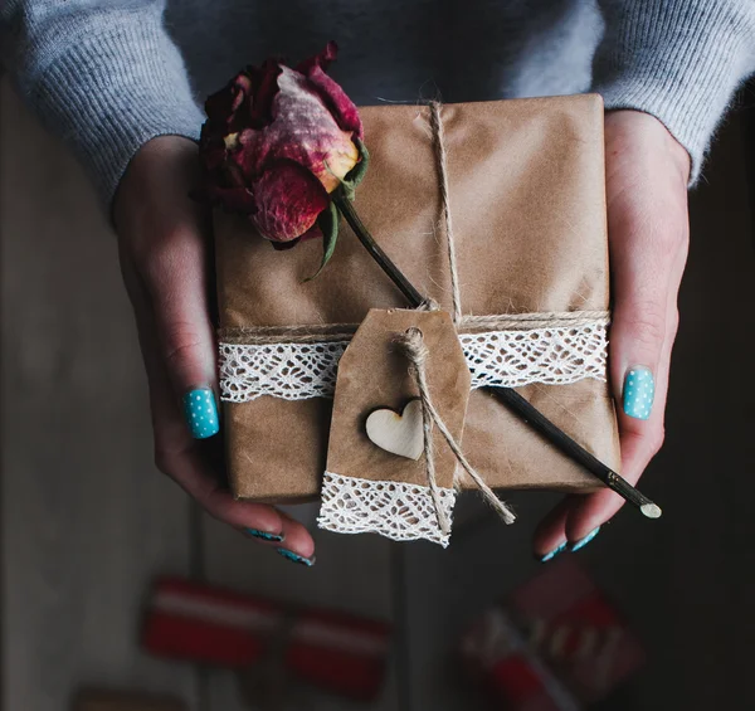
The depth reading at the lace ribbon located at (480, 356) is 0.505m.
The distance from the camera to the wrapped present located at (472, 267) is 0.507m.
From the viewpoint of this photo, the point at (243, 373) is 0.515m away.
